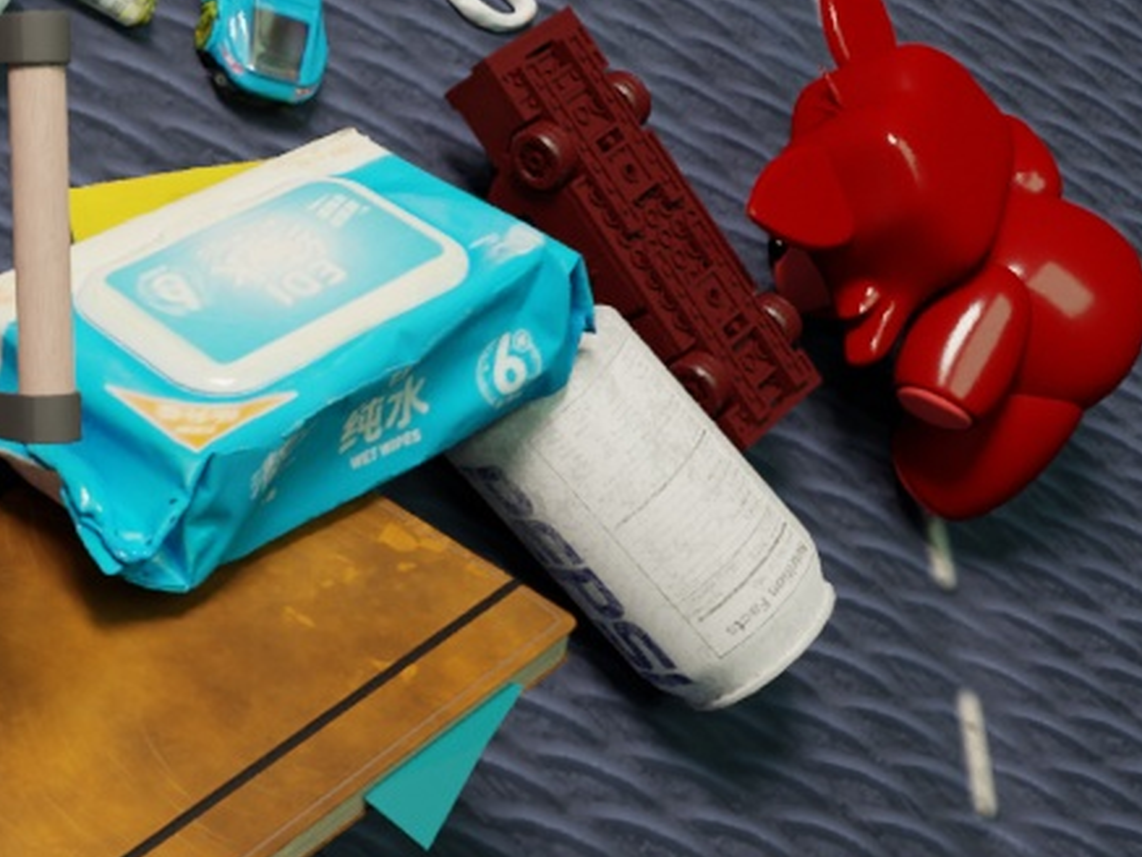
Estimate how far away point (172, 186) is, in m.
0.831
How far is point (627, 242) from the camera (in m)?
0.867
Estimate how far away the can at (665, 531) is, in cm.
84.7
